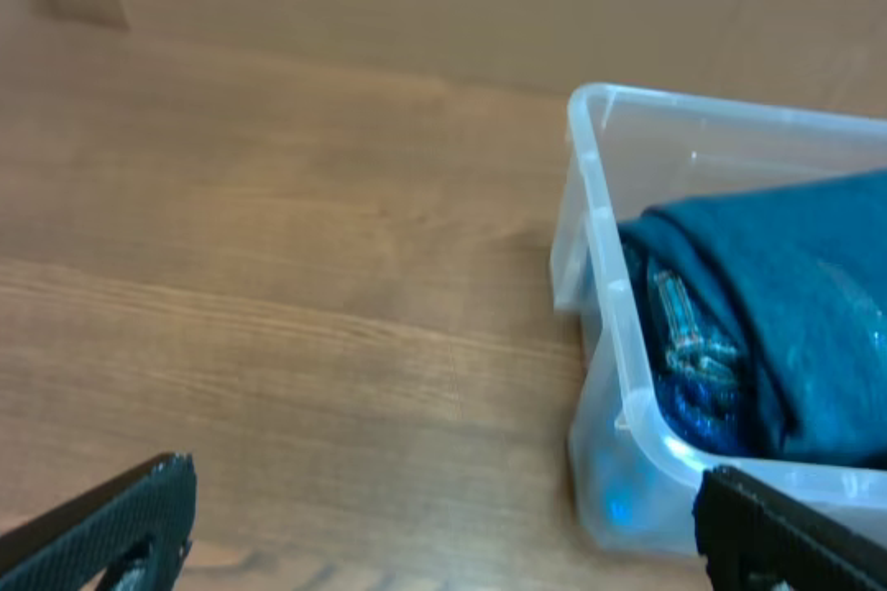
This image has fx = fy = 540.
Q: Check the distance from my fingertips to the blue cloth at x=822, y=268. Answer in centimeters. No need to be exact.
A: About 26cm straight-line.
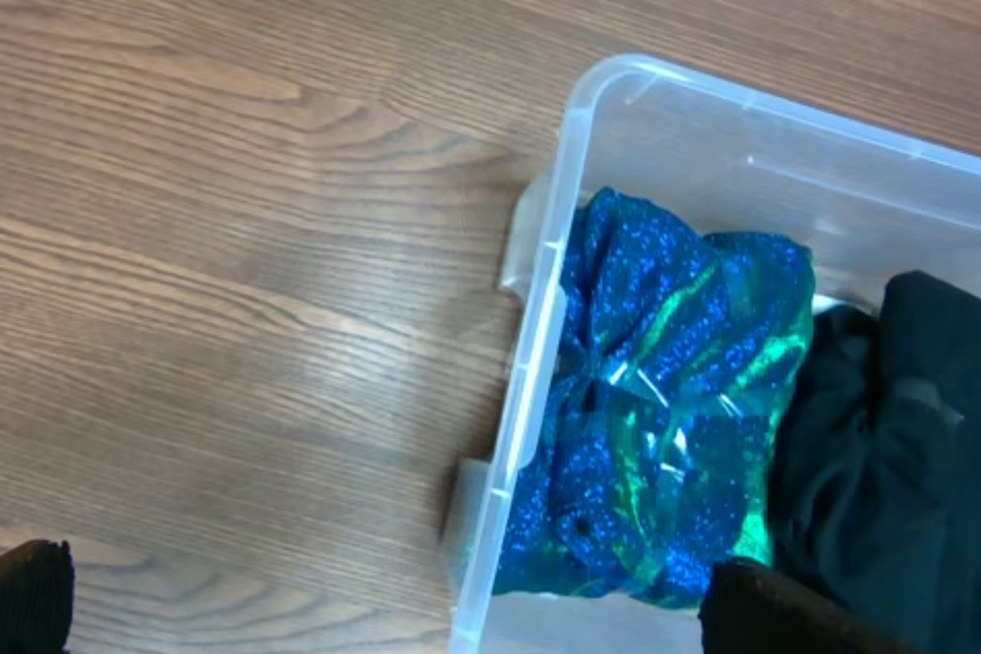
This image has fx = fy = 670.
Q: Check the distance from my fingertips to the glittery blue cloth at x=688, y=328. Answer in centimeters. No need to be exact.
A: About 30cm straight-line.
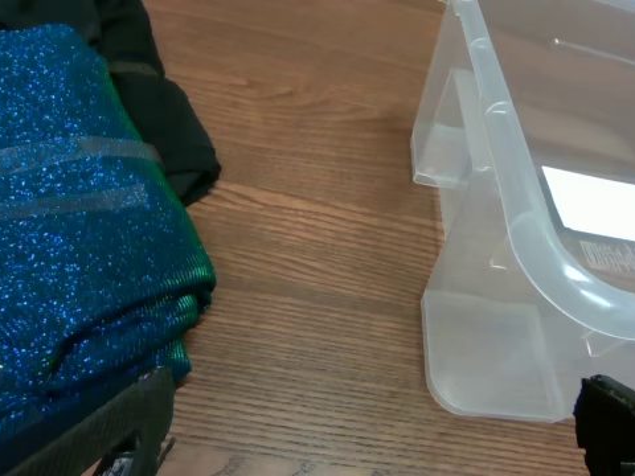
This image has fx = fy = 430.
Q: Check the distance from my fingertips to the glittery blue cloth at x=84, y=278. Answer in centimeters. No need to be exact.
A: About 14cm straight-line.
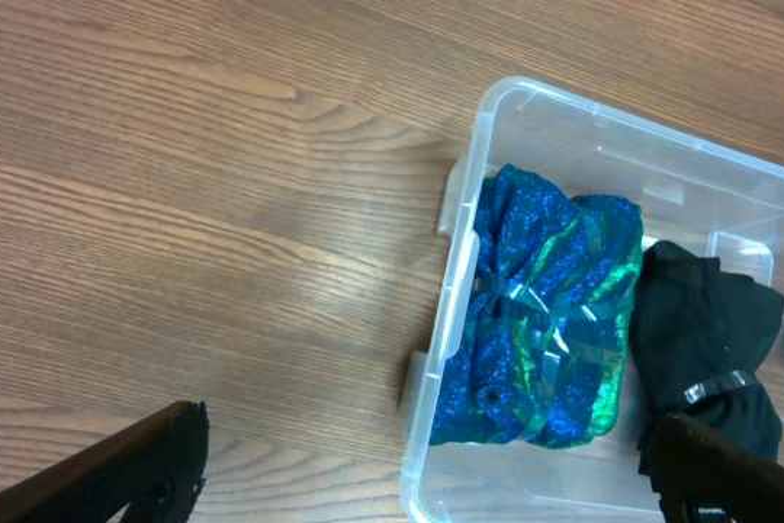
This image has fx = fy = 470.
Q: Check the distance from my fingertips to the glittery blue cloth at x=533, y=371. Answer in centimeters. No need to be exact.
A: About 26cm straight-line.
